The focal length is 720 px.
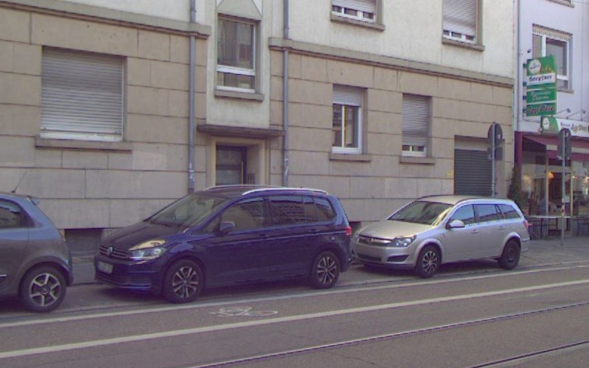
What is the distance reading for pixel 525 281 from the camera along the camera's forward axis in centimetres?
1199

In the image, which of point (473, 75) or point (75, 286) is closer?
point (75, 286)

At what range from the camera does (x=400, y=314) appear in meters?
8.65

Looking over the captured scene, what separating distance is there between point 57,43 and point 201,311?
22.2 feet

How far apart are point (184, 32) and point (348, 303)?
761 cm

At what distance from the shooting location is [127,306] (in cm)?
947

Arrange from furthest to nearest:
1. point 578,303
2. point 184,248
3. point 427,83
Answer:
1. point 427,83
2. point 184,248
3. point 578,303

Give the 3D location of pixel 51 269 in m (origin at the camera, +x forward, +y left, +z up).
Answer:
(9.46, 3.25, -1.10)

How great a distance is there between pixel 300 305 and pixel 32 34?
7239mm

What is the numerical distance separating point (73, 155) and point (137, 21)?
2915 mm

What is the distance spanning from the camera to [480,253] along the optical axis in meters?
15.0

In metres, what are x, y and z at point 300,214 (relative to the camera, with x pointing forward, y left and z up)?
(12.01, -0.09, -0.50)

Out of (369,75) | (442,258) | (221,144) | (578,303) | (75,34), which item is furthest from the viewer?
(369,75)

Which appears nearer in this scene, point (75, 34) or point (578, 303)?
point (578, 303)

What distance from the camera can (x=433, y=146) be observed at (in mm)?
19998

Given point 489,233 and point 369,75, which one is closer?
point 489,233

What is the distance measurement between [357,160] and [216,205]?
306 inches

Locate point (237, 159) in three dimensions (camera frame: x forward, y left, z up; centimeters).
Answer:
(1638, 131, 55)

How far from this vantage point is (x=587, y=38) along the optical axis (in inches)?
987

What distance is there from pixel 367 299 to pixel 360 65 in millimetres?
9258

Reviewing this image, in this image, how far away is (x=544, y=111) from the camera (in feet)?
76.9

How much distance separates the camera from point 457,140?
69.6 feet

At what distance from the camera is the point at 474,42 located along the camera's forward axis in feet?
68.8
